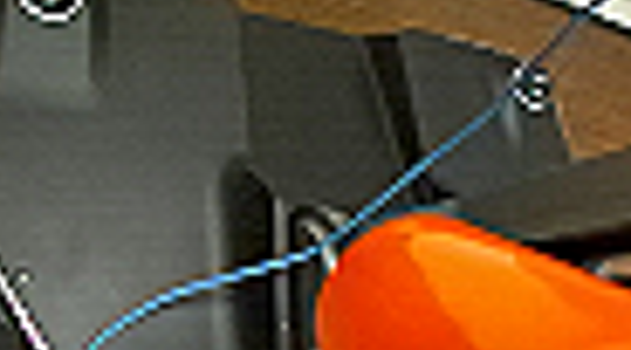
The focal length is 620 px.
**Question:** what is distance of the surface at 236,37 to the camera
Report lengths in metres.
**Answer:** Depth: 0.561 m.

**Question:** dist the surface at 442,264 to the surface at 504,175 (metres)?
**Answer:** My estimate is 0.537 m.

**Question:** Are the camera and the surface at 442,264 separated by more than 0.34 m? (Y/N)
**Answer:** N.

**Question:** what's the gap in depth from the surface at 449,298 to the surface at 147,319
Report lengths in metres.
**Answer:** Around 0.261 m deeper.

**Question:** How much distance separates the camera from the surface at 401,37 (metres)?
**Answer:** Maybe 0.691 m.

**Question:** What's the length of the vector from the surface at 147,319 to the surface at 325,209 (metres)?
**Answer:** Best guess: 0.145 m.

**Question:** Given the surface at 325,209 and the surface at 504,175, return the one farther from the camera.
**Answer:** the surface at 504,175

